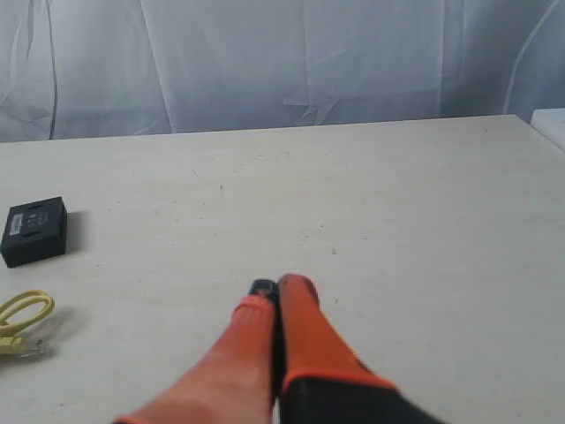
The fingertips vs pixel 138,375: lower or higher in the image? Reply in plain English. The fingertips are higher in the image.
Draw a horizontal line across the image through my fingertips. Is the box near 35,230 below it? No.
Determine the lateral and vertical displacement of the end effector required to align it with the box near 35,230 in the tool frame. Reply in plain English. Move 244 millimeters left and 117 millimeters down.
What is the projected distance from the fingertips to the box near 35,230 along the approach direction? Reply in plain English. About 305 millimeters along the axis.
